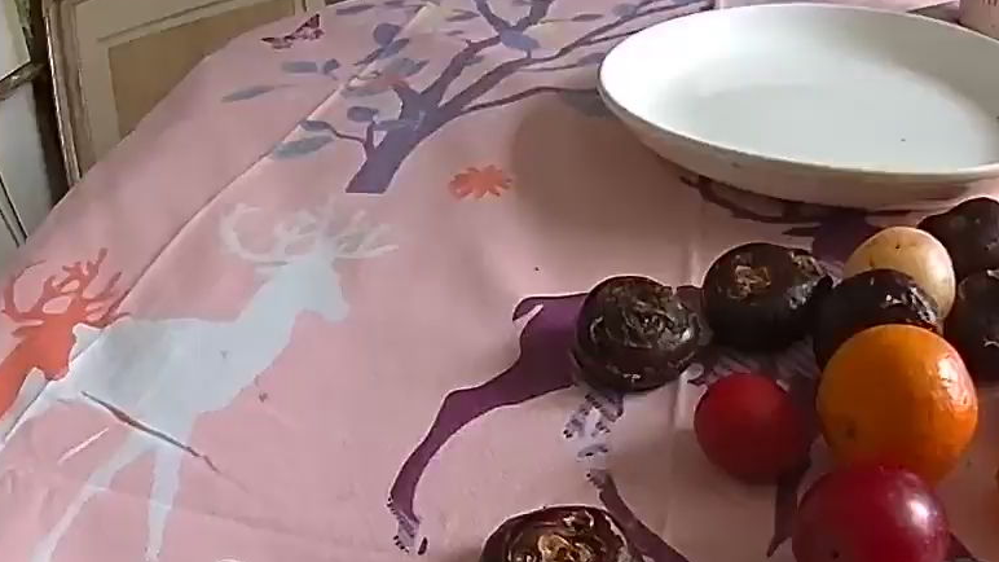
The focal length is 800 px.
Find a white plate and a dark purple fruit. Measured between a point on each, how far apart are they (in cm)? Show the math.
White plate: at (788, 104), depth ≈ 41.6 cm
Dark purple fruit: at (638, 332), depth ≈ 25.6 cm
Offset in the image plane ≈ 16.0 cm
Depth offset = 41.6 - 25.6 = 16.0 cm
Total distance = √(offset in the image plane² + depth offset²) = √(16.0² + 16.0²) = 22.6 cm
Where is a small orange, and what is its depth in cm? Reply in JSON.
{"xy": [897, 395], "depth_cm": 19.5}
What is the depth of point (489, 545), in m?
0.20
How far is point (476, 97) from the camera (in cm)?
47.6
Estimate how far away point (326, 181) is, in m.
0.40
